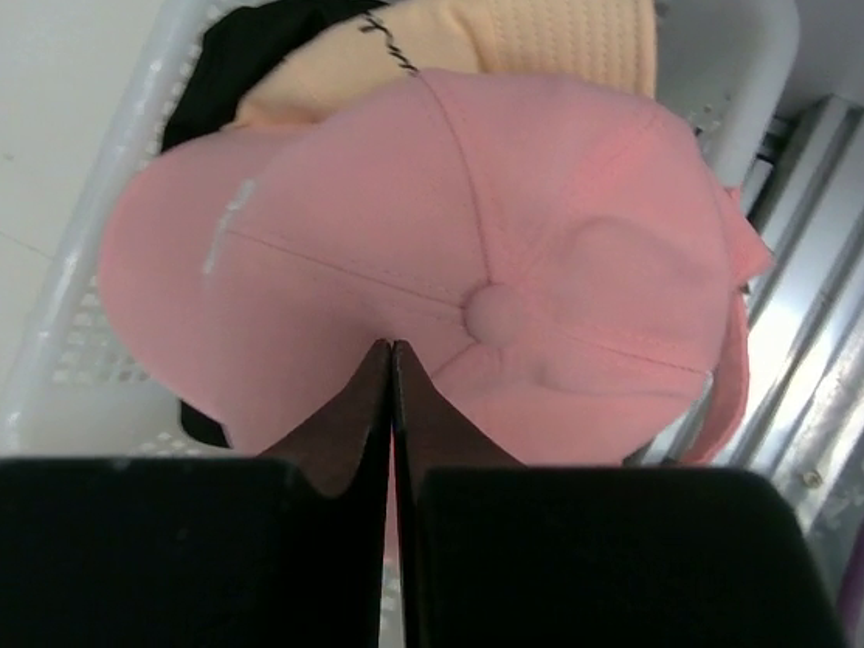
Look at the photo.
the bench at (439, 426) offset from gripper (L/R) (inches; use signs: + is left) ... Can't see any bench
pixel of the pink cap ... (517, 214)
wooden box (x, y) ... Wooden box not found
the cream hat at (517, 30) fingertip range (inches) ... 5.7
